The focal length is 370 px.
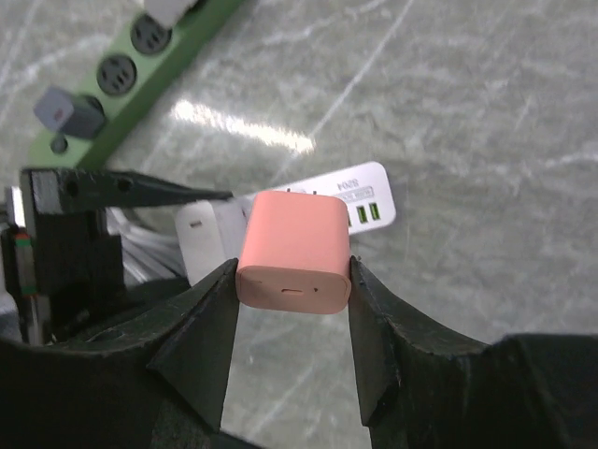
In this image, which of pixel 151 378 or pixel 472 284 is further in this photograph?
pixel 472 284

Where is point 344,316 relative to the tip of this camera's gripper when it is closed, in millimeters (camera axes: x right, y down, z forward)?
(38, 61, 161)

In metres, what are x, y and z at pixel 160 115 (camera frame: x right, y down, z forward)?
(-0.132, -0.097, 0.331)

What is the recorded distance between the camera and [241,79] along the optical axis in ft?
1.040

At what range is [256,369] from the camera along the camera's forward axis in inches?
12.78

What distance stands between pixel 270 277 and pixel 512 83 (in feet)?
0.861

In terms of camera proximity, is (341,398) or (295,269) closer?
(295,269)

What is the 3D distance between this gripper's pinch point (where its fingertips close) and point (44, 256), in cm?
12.3

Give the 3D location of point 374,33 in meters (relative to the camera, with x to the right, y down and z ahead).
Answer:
(0.056, -0.154, 0.298)

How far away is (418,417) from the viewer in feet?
0.193

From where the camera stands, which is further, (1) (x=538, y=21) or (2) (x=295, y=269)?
(1) (x=538, y=21)

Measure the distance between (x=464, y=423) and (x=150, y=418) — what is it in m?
0.055

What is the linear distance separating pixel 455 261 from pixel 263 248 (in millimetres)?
211

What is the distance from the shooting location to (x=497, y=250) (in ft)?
0.947

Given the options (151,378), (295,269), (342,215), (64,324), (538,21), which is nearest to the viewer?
(151,378)

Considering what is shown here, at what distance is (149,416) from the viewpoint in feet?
0.219

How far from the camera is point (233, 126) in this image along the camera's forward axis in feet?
1.049

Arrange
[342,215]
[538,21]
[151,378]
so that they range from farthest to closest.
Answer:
[538,21]
[342,215]
[151,378]

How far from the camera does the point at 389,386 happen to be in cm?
6.9

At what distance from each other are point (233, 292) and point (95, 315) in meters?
0.128

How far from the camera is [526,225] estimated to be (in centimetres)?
28.4

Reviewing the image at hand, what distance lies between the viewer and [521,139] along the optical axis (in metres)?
0.283

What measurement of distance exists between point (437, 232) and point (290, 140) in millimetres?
143

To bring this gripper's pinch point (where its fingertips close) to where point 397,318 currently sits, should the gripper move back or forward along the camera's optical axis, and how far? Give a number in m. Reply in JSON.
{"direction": "back", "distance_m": 0.063}

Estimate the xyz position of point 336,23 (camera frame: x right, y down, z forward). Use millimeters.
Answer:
(26, -164, 302)

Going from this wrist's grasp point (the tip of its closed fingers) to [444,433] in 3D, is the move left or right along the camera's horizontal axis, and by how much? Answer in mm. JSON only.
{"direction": "right", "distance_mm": 24}

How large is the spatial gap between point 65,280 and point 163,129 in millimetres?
180
